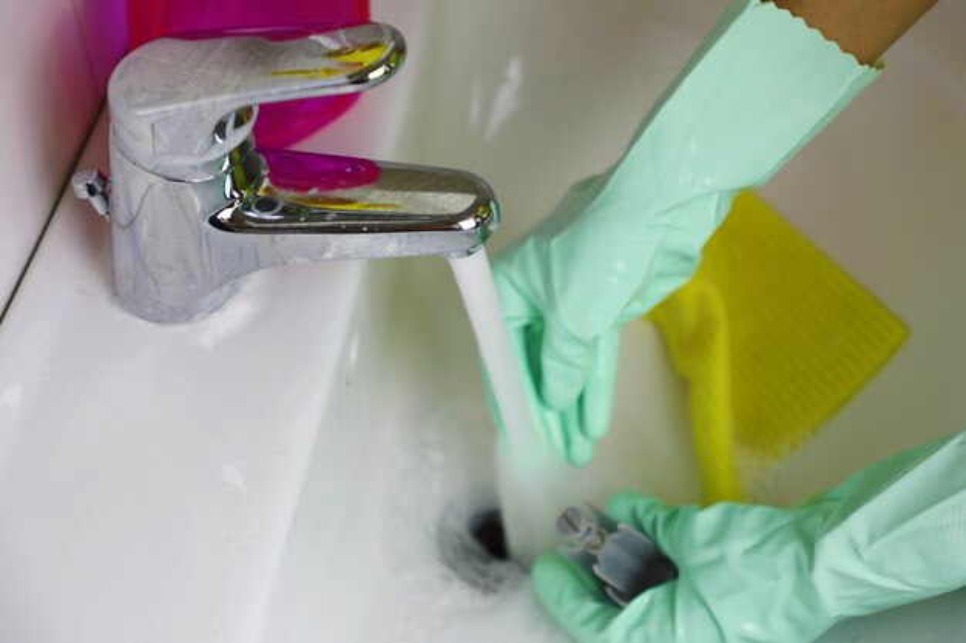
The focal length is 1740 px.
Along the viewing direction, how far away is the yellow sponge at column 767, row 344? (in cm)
87.7 centimetres
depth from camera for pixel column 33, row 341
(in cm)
66.4 centimetres
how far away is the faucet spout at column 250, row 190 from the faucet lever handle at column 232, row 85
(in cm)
5.6 centimetres
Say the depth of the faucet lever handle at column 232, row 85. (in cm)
59.1 centimetres
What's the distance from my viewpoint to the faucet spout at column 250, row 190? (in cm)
63.7 centimetres
